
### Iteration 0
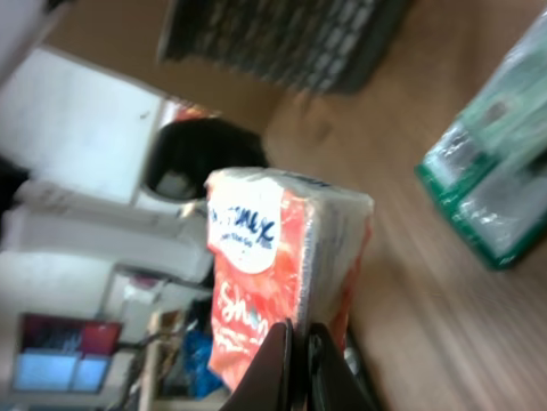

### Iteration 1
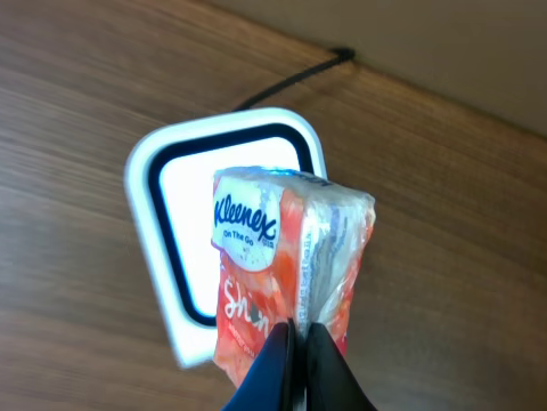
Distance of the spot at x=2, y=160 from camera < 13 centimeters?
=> no
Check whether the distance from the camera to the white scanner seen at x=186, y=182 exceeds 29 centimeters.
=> no
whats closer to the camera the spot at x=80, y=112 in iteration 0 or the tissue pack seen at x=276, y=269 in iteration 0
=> the tissue pack seen at x=276, y=269 in iteration 0
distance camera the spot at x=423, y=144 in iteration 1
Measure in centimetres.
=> 28.5 centimeters
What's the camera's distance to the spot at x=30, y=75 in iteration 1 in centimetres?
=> 24.2 centimeters
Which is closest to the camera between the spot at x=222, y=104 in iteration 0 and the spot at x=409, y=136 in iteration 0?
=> the spot at x=409, y=136 in iteration 0
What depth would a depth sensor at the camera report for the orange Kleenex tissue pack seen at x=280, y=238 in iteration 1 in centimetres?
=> 8.8 centimeters
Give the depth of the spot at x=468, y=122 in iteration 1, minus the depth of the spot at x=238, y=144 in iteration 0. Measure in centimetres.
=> -128.5 centimeters
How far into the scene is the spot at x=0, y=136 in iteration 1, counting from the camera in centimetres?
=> 23.2 centimeters
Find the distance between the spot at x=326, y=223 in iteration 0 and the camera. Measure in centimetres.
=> 8.8 centimeters
